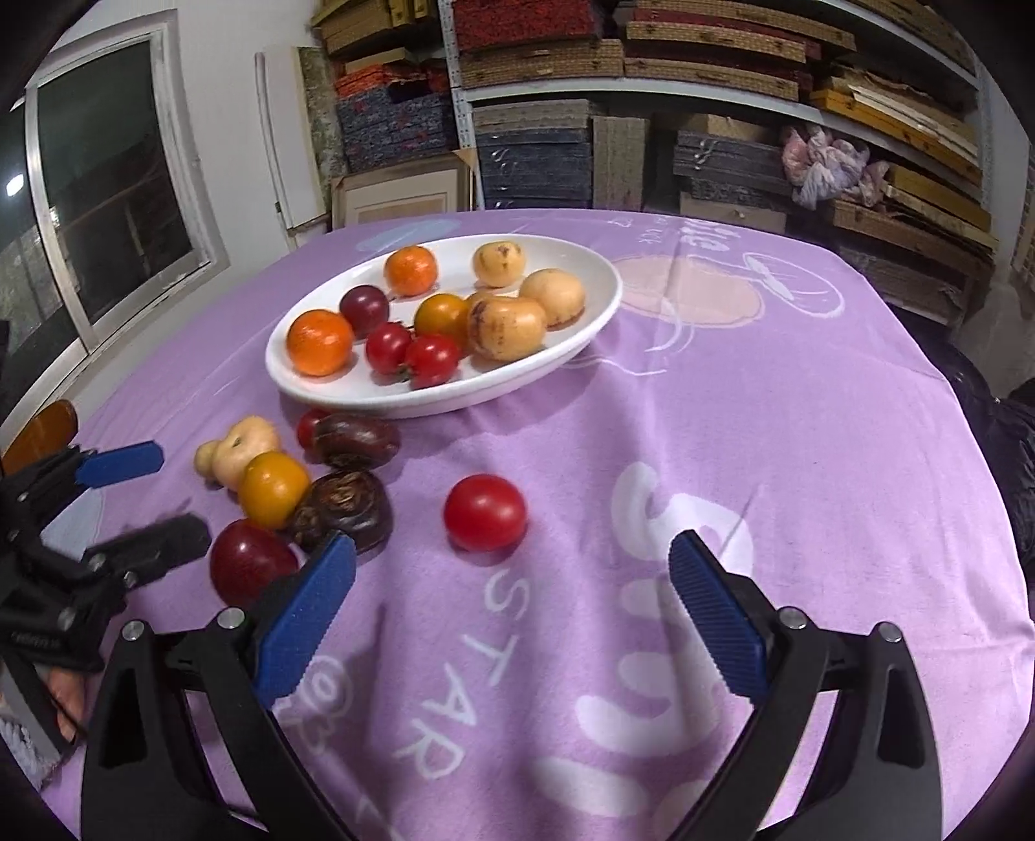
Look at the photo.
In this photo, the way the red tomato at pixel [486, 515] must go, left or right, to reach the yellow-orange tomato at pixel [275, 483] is left.
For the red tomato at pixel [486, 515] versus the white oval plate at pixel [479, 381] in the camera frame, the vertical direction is down.
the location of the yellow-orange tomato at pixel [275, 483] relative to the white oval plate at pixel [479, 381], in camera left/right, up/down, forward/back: 9.2 centimetres to the left, 4.6 centimetres down and 2.3 centimetres back
